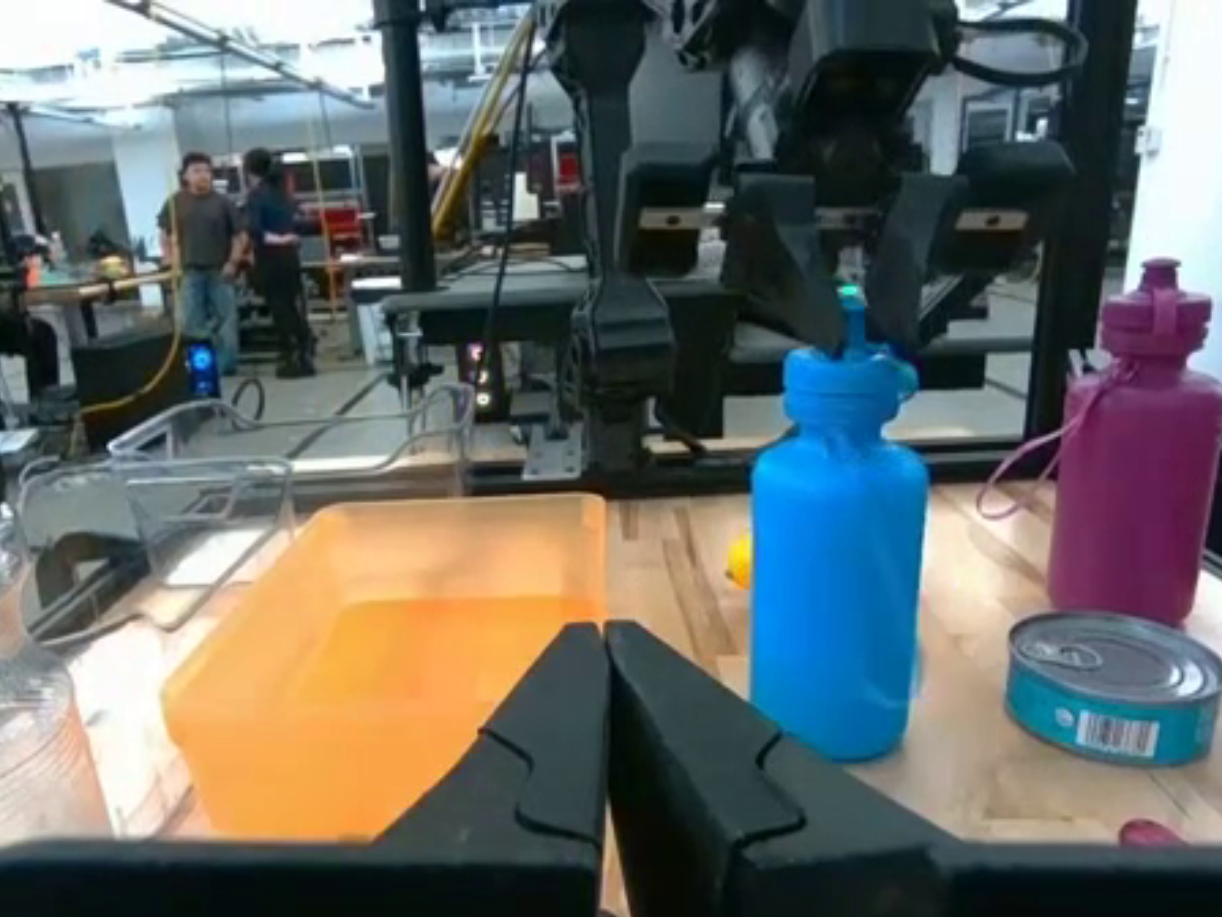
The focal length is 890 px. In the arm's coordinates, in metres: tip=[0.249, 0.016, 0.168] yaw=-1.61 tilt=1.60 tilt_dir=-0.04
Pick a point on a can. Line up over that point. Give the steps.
Can: at (1111, 678)
Going straight down, the gripper lands: below the picture
Offset right in the picture ≈ 0.237 m
Offset up in the picture ≈ 0.245 m
Picture right, in the arm's axes = (cos(yaw), sin(yaw)) = (cos(-1.61), sin(-1.61)) = (-0.039, -0.999)
Picture up, in the arm's axes = (-sin(yaw), cos(yaw)) = (0.999, -0.039)
Move = offset right × picture right + offset up × picture up = 0.237 × (-0.039, -0.999) + 0.245 × (0.999, -0.039) = (0.236, -0.246) m
Target = tip + move = (0.249, 0.016) + (0.236, -0.246) = (0.485, -0.230) m
Length of the move = √(0.236² + (-0.246)²) = 0.341 m
Lined up already (within 0.02 m)? 0.341 ≥ 0.02, so no
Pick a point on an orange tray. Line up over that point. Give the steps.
Orange tray: at (391, 650)
Going straight down, the gripper lands: below the picture
Offset right in the picture ≈ -0.105 m
Offset up in the picture ≈ 0.374 m
Picture right, in the arm's axes = (cos(yaw), sin(yaw)) = (cos(-1.61), sin(-1.61)) = (-0.039, -0.999)
Picture up, in the arm's axes = (-sin(yaw), cos(yaw)) = (0.999, -0.039)
Move = offset right × picture right + offset up × picture up = -0.105 × (-0.039, -0.999) + 0.374 × (0.999, -0.039) = (0.378, 0.090) m
Target = tip + move = (0.249, 0.016) + (0.378, 0.090) = (0.627, 0.106) m
Length of the move = √(0.378² + 0.090²) = 0.389 m
Lined up already (within 0.02 m)? 0.389 ≥ 0.02, so no
